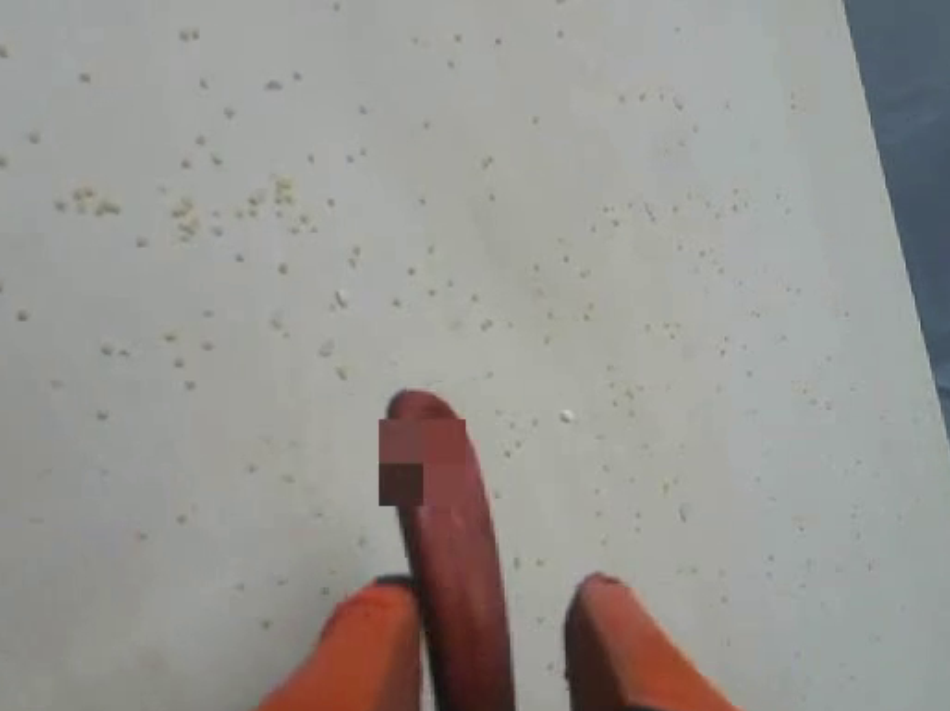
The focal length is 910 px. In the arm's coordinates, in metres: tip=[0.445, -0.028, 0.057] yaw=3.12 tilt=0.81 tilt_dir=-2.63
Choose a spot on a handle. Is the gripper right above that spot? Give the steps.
Handle: at (468, 682)
Spot straight below the gripper: (477, 633)
Gap right in the picture: about -0.001 m
Gap up in the picture: about -0.006 m
Picture right, in the arm's axes = (cos(yaw), sin(yaw)) = (cos(3.12), sin(3.12)) = (-1.000, 0.022)
Picture up, in the arm's axes = (-sin(yaw), cos(yaw)) = (-0.022, -1.000)
Move = gap right * picture right + gap up * picture up = -0.001 * (-1.000, 0.022) + (-0.006) * (-0.022, -1.000) = (0.001, 0.006) m
Goal = tip + move = (0.445, -0.028) + (0.001, 0.006) = (0.446, -0.022) m
Distance to move = sqrt(0.001^2 + 0.006^2) = 0.006 m
Lined up (within 0.02 m)? 0.006 < 0.02, so yes
